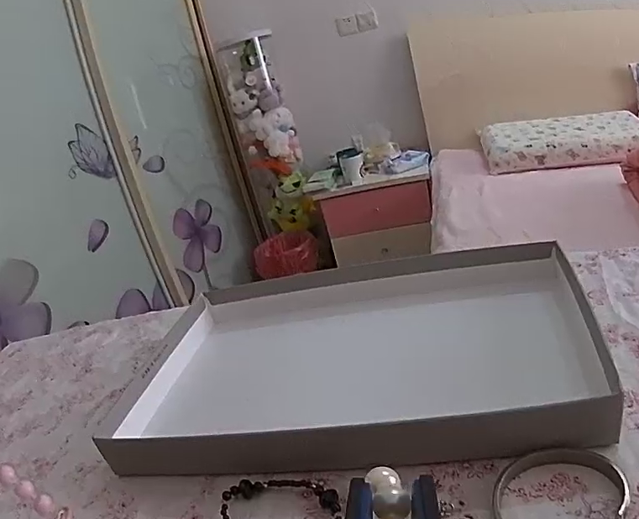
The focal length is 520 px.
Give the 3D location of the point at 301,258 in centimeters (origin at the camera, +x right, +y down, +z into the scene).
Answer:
(-7.1, -0.6, 209.5)

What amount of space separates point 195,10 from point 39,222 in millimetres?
1383

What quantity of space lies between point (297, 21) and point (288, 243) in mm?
1002

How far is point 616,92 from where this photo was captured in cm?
186.0

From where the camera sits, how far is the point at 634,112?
6.103 ft

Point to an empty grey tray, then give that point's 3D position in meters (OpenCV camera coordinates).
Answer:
[360,444], at (0.020, 0.094, 0.253)

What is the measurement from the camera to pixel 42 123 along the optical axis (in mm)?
1287

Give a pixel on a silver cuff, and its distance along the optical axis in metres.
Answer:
(562, 495), 0.206 metres

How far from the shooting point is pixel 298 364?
1.252 feet

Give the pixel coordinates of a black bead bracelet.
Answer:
[280, 511]

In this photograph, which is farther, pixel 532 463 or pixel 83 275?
pixel 83 275

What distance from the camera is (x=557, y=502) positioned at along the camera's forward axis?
20.3 cm

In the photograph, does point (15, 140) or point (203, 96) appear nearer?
point (15, 140)

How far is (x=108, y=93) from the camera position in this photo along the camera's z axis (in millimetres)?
1523

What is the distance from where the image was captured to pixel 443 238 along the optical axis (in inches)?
53.07

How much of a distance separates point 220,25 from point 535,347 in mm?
2300

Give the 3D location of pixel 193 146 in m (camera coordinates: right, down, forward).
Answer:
(-0.519, -0.474, 2.062)

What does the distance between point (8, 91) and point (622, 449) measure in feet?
4.884

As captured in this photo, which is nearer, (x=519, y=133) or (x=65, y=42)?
(x=65, y=42)

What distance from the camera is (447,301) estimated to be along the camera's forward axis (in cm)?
40.1
